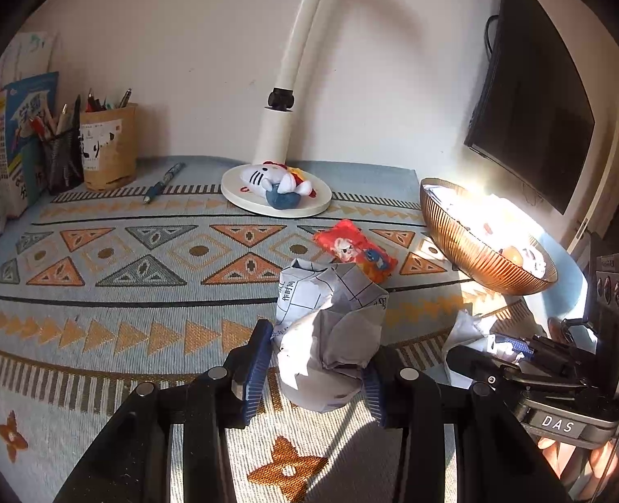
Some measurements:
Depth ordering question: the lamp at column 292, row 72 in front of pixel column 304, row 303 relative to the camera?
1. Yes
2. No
2.
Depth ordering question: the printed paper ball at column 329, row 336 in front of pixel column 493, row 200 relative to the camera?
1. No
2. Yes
2.
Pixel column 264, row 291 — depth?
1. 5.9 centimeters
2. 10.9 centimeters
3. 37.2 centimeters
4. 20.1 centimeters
4.
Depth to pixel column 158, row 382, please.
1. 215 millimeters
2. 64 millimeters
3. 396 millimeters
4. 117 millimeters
4.
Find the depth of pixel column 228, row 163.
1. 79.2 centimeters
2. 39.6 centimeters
2.
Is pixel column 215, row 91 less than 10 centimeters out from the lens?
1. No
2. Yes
1.
